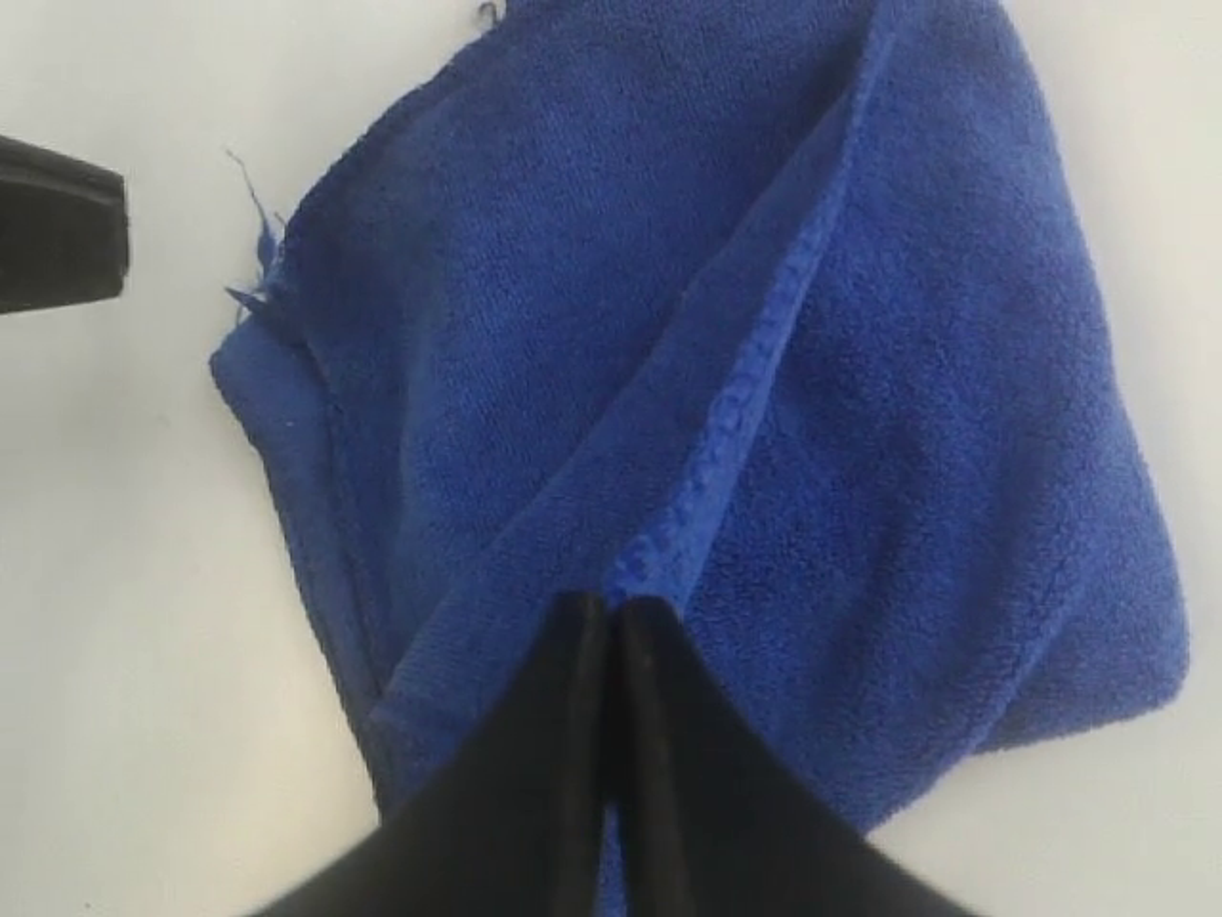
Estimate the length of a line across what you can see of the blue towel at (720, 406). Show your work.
True size: about 17.5 cm
Endpoints: (288, 533), (1098, 297)
Size in the image = sqrt((1098 - 288)^2 + (533 - 297)^2) = 844 px
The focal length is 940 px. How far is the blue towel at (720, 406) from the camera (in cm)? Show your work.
Distance from the camera = focal length * true size / size in the image = 940 * 17.5 / 844 = 19.5 cm
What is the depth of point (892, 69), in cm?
17.9
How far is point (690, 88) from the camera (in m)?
0.179
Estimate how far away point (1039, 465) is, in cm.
15.9
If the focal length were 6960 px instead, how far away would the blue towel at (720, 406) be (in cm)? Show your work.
Distance from the camera = focal length * true size / size in the image = 6960 * 17.5 / 844 = 144.3 cm
